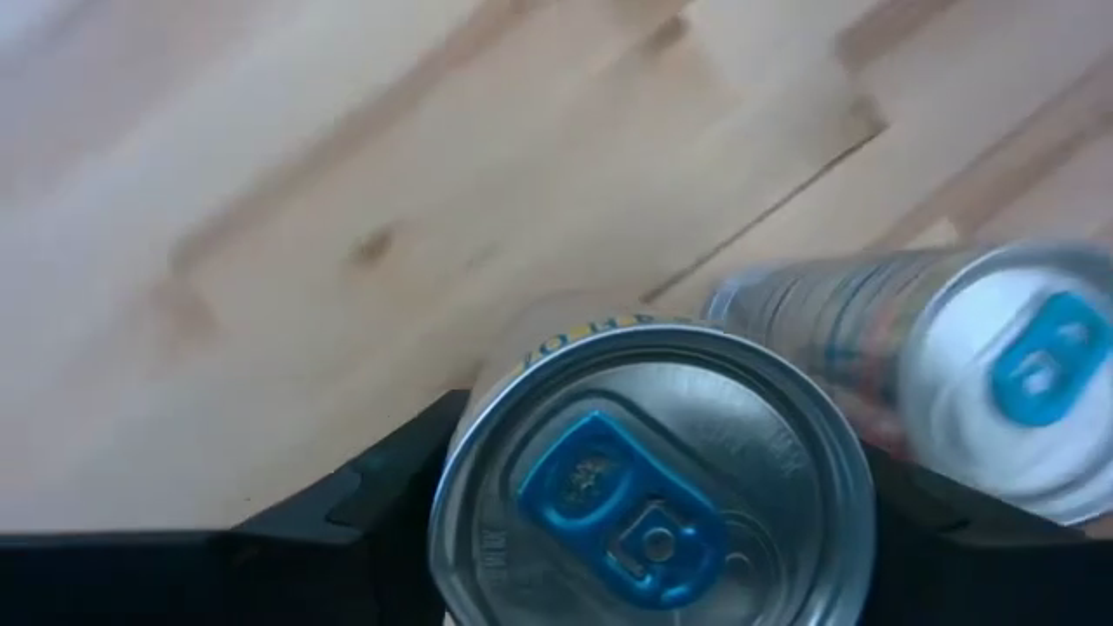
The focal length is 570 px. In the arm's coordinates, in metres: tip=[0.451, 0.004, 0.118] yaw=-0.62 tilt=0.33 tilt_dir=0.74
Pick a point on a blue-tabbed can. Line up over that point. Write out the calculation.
Blue-tabbed can: pixel (653, 496)
Where the gripper would land: (613, 417)
Gap right in the image ≈ -0.003 m
Gap up in the image ≈ 0.000 m
Image right, in the arm's axes = (cos(yaw), sin(yaw)) = (cos(-0.62), sin(-0.62)) = (0.814, -0.581)
Image up, in the arm's axes = (-sin(yaw), cos(yaw)) = (0.581, 0.814)
Move = gap right × image right + gap up × image up = -0.003 × (0.814, -0.581) + 0.000 × (0.581, 0.814) = (-0.002, 0.002) m
Goal = tip + move = (0.451, 0.004) + (-0.002, 0.002) = (0.449, 0.006) m
Distance to move = √((-0.002)² + 0.002²) = 0.003 m
Lined up to begin with (within 0.02 m)? 0.003 < 0.02, so yes
